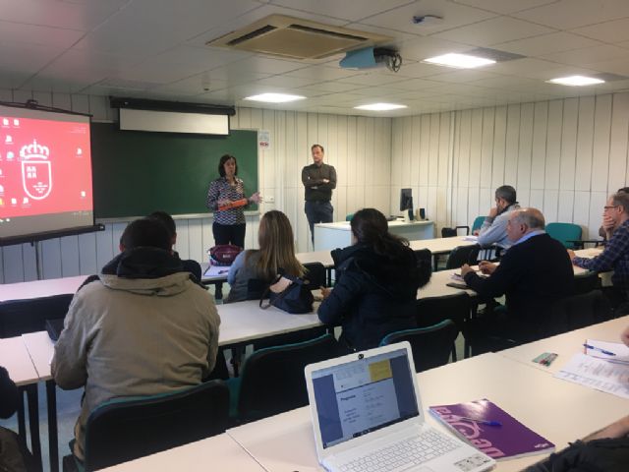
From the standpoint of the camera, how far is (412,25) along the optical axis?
334cm

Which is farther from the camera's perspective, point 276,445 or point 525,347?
point 525,347

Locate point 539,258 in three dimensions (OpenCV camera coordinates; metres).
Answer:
(1.40, 0.14, 3.20)

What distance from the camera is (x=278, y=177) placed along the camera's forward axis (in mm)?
8117

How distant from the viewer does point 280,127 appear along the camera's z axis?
316 inches

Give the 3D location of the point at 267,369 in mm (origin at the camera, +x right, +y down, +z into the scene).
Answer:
(-194, 555, 2139)

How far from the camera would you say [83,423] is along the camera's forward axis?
75.2 inches

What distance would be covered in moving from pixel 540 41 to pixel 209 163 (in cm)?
474

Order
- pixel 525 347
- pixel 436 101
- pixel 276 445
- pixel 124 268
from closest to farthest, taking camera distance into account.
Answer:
pixel 276 445 → pixel 124 268 → pixel 525 347 → pixel 436 101

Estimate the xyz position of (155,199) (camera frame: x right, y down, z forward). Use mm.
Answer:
(-2138, -496, 6918)

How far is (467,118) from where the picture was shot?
8148 millimetres

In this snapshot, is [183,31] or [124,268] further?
[183,31]

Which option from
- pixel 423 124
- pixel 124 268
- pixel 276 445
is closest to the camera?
pixel 276 445

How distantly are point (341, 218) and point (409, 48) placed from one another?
16.6 ft

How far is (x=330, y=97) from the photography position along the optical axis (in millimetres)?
6680

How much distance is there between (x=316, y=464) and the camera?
137cm

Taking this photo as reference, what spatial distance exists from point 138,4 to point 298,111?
5400 mm

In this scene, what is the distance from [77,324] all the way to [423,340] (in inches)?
58.2

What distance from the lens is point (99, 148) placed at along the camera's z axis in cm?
643

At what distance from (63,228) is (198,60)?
7.50ft

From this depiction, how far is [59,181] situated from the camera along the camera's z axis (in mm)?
5133

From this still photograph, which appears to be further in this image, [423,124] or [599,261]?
[423,124]

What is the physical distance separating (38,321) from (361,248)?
1.90 meters
